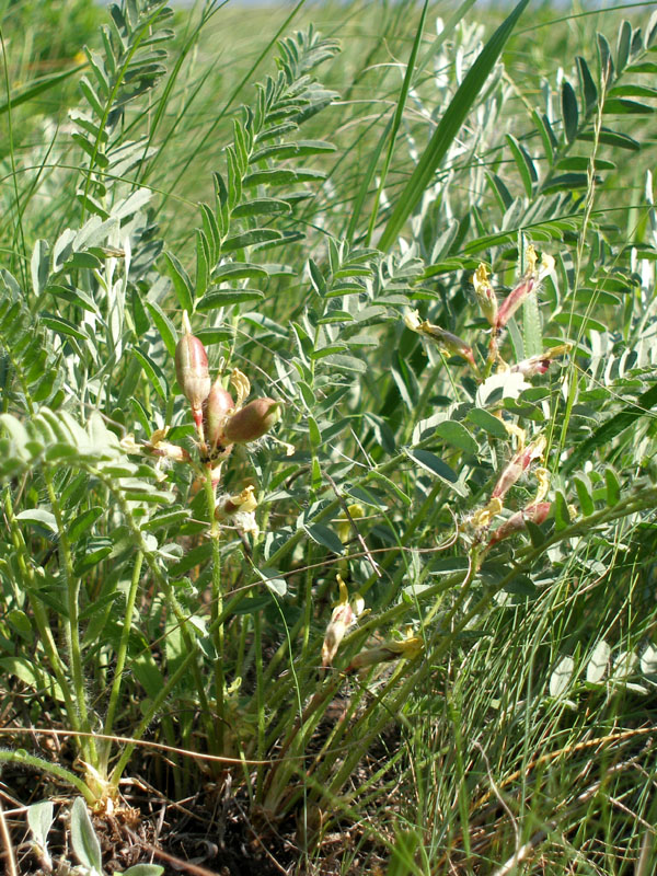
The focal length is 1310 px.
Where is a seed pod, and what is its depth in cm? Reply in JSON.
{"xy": [192, 368], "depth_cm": 28.1}
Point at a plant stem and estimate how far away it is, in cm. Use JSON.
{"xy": [72, 624], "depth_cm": 29.6}
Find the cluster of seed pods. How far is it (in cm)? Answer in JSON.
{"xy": [219, 402], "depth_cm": 28.3}
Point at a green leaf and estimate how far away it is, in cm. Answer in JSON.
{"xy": [292, 150], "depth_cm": 33.9}
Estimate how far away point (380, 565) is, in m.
0.333
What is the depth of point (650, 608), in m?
0.339
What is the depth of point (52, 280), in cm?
30.6
